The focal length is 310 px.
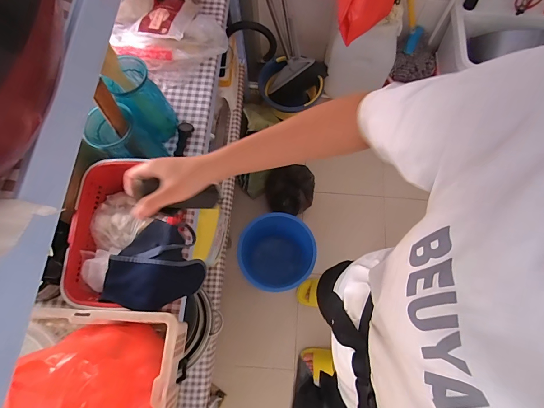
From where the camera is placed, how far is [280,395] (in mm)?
1291

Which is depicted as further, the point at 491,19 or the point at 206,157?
the point at 491,19

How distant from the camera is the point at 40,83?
31.6 centimetres

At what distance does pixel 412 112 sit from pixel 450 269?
170 millimetres

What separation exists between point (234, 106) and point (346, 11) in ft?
1.759

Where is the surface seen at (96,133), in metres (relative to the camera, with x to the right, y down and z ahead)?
(-0.354, -0.143, 0.647)

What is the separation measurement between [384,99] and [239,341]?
126.0cm

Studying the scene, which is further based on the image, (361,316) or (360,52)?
(360,52)

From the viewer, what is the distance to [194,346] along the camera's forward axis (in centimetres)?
92.5

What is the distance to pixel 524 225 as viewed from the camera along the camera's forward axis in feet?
0.655

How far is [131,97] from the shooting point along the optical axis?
0.659 m

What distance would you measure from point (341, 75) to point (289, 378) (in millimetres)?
1376

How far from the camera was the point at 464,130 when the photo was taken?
263 millimetres

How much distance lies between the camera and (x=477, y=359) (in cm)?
20.6

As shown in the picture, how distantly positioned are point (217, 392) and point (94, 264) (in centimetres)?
95.7

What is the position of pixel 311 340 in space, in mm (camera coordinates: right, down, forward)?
(178, 605, 1382)

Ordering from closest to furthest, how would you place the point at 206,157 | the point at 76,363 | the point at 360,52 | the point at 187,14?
the point at 206,157, the point at 76,363, the point at 187,14, the point at 360,52

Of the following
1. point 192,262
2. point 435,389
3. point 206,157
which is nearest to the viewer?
point 435,389

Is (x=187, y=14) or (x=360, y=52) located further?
(x=360, y=52)

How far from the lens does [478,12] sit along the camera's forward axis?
129.2 centimetres

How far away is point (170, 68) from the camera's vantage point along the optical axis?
870mm

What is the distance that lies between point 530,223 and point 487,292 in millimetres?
54

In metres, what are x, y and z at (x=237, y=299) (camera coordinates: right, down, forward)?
(-0.157, 0.436, 1.444)
